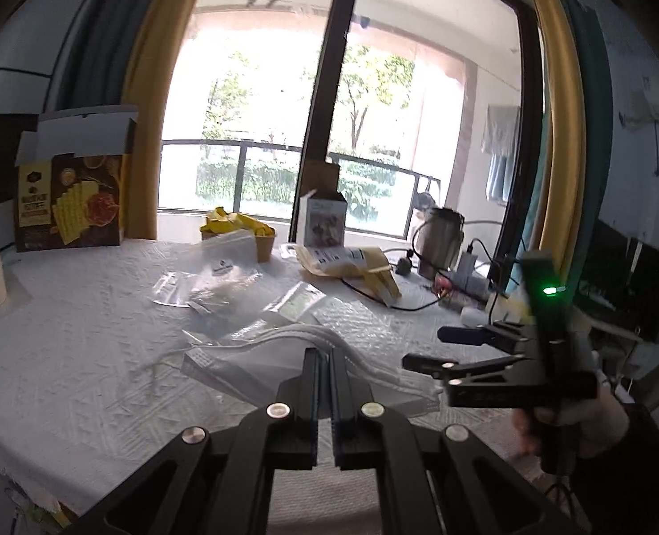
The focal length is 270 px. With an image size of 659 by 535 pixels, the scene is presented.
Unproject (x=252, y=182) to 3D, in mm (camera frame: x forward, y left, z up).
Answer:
(2195, 648, 733)

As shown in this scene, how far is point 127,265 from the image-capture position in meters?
0.417

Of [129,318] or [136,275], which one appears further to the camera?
[136,275]

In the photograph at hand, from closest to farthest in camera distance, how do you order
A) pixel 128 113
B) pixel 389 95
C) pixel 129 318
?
pixel 129 318, pixel 128 113, pixel 389 95

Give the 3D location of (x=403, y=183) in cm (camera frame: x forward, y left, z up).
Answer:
(241.2, -69.3, 79.1)

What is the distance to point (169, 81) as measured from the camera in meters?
0.483

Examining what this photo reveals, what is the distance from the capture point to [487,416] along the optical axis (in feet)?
0.720

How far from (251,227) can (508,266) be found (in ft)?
1.868

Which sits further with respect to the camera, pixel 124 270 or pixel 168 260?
pixel 168 260

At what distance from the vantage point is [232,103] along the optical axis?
6.351 feet

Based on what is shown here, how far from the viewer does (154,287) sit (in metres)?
0.366

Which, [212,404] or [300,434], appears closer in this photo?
[300,434]

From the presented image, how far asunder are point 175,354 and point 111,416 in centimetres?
10.5

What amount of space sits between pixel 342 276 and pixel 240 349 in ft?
1.213

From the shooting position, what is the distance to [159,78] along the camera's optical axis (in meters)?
0.460

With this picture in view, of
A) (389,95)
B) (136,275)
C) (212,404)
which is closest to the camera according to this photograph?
(212,404)

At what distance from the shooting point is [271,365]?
144 millimetres

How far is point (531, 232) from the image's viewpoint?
0.787 metres

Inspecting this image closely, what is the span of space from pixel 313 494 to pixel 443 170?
2.612 meters

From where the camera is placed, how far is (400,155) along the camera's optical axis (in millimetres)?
2417

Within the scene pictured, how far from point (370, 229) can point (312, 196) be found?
203.5cm

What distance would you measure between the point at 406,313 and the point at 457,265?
10.96 inches

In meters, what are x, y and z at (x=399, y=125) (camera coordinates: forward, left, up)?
(2.300, -0.669, 1.359)
